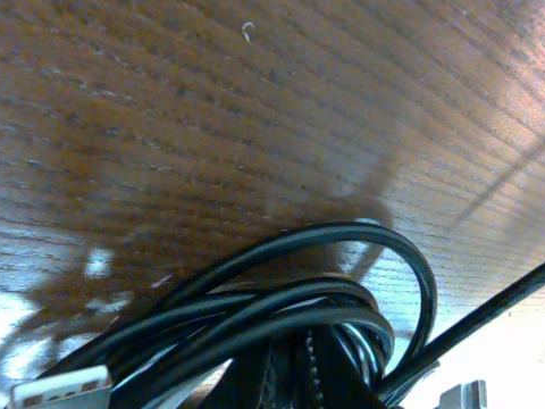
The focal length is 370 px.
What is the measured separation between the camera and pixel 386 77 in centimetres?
6.6

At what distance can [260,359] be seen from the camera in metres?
0.070

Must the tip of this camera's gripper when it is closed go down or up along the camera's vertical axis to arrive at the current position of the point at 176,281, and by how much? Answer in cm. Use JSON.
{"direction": "up", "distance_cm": 1.8}

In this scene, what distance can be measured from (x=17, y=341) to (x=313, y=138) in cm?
6.8

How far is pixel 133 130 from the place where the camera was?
2.15 inches

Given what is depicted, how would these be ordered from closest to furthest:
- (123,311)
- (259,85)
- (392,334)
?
(259,85) < (123,311) < (392,334)

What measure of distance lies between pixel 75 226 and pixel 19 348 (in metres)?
0.032

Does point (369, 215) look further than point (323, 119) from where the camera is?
Yes

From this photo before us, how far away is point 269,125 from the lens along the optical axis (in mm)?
63

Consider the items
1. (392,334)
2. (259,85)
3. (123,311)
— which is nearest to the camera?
(259,85)

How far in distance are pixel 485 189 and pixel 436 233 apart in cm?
1.9

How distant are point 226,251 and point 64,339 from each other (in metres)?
0.037

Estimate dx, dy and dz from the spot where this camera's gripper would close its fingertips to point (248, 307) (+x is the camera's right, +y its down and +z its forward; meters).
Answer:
(-0.009, -0.011, -0.013)

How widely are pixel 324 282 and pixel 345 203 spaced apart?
0.021 meters

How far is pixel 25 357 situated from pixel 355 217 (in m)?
0.076

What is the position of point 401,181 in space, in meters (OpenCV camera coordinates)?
(0.031, -0.006, 0.086)

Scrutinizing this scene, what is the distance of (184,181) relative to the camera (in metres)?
0.063

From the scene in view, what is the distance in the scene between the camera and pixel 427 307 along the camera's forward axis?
12.5 cm

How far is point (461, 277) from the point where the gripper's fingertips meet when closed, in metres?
0.082

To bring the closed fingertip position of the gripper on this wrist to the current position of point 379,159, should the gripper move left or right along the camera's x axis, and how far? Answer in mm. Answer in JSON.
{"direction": "right", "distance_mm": 20}

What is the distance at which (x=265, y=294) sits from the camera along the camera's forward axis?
85 mm

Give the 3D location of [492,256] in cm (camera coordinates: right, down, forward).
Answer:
(8.5, 2.0, 13.7)

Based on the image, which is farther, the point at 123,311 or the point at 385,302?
the point at 385,302

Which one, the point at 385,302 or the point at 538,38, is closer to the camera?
the point at 538,38

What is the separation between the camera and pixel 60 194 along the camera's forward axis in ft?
0.186

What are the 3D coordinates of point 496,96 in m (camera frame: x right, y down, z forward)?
(0.051, -0.025, 0.081)

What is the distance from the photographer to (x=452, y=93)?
75mm
